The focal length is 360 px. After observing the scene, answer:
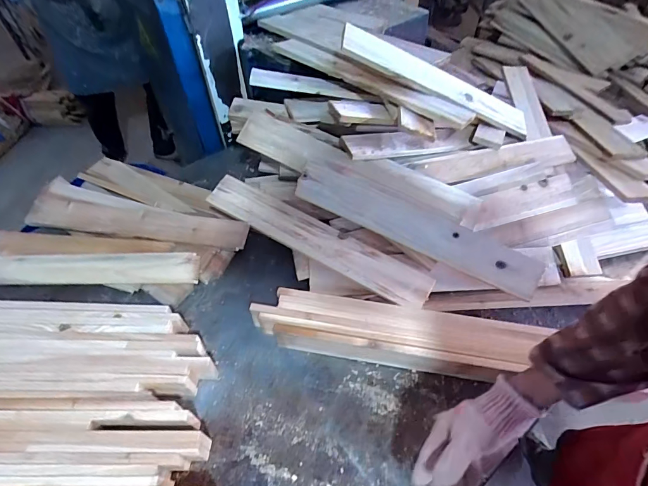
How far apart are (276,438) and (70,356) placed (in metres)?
0.37

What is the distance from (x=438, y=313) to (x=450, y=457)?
0.26 m

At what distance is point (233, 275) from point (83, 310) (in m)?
0.28

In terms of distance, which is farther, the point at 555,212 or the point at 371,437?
the point at 555,212

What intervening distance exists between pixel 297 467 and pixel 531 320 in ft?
1.67

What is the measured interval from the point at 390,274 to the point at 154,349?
438 mm

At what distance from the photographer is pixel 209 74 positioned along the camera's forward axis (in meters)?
0.95

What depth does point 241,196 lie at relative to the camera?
0.77m

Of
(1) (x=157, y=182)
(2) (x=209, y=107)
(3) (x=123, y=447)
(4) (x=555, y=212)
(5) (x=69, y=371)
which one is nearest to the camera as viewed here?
(3) (x=123, y=447)

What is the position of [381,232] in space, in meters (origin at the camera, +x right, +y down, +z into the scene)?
(0.114, -0.021, 0.710)

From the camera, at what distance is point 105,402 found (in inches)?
21.72

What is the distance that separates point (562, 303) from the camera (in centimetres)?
65.3

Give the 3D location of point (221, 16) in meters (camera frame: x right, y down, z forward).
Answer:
(-0.260, -0.574, 0.898)

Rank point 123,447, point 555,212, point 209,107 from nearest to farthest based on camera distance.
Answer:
point 123,447, point 555,212, point 209,107

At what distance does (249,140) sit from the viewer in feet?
2.50

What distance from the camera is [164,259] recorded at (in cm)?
70.4

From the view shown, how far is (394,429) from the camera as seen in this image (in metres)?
0.57

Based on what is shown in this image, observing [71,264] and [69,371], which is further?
[71,264]

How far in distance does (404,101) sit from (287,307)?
48.9 cm

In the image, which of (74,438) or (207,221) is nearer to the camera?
(74,438)

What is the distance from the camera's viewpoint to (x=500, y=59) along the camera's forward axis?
1.22 metres

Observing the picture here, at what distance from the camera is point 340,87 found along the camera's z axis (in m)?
0.83

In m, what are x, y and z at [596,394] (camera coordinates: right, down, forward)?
(0.288, 0.160, 0.376)
